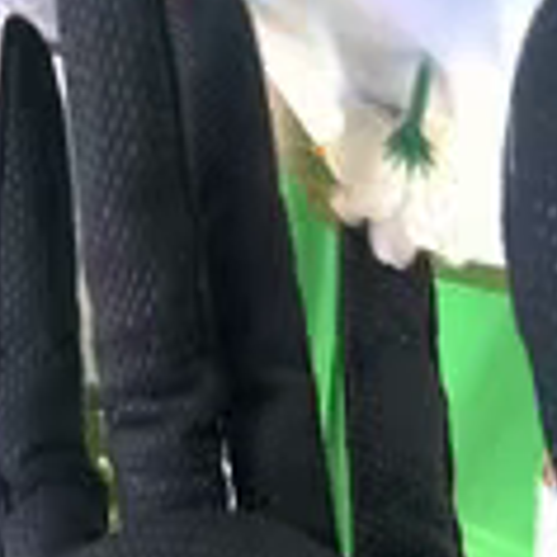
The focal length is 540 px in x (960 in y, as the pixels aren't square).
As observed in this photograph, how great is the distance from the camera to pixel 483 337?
95.8 cm

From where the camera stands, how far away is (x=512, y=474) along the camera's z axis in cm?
94.2

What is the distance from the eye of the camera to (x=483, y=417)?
956mm

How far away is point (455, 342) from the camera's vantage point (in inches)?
38.26

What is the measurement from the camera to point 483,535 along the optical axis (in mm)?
953

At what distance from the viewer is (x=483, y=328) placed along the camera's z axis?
95.8 centimetres

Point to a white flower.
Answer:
(394,162)

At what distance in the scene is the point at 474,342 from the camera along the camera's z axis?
0.962 meters
